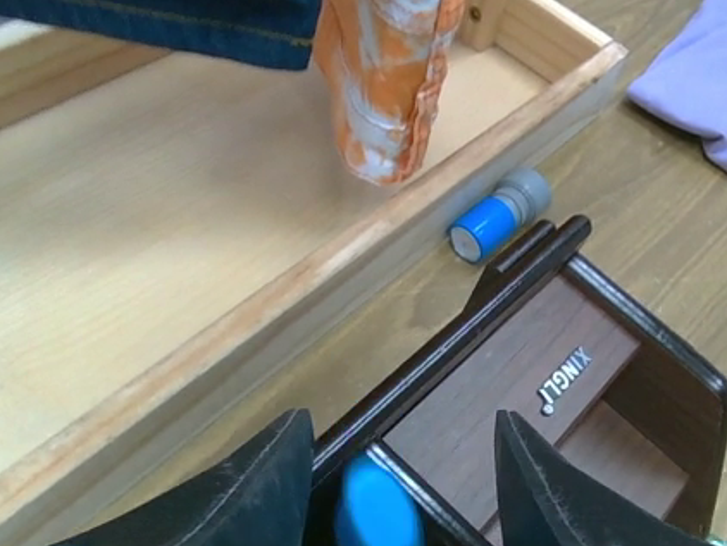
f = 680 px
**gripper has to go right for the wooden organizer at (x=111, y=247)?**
No.

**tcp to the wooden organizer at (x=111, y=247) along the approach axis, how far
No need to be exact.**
Approx. 19 centimeters.

